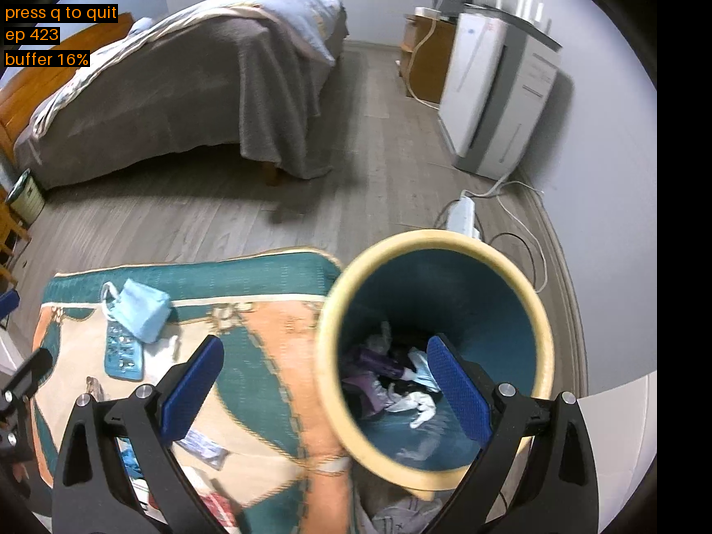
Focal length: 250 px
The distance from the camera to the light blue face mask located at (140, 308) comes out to 20.5 cm.
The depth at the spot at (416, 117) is 93.5 cm.
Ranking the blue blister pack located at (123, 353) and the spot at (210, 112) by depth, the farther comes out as the spot at (210, 112).
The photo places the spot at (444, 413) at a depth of 33.8 cm.
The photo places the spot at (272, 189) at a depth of 66.4 cm.
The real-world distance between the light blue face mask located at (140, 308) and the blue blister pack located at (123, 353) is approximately 6.7 cm.
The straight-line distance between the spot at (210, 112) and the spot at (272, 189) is 27.6 cm.
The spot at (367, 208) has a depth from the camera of 62.8 cm.
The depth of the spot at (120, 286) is 24.3 cm.
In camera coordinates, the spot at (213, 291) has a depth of 24.1 cm.
